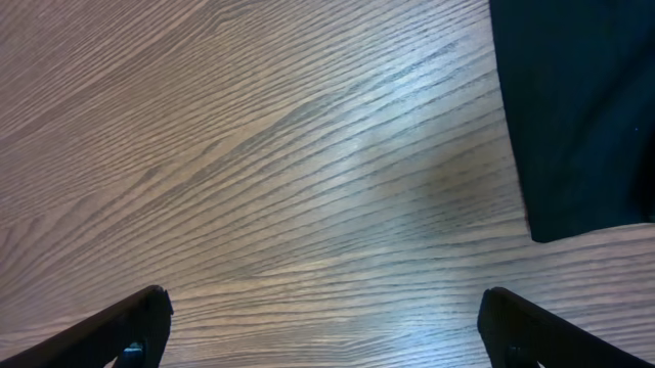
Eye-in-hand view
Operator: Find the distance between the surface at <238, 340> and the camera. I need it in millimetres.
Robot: 311
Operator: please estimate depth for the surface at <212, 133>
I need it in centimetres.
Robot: 27.7
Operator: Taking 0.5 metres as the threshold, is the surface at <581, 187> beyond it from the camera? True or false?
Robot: False
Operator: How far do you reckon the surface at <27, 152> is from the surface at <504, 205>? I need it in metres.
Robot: 0.459
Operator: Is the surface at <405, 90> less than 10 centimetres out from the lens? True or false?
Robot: False
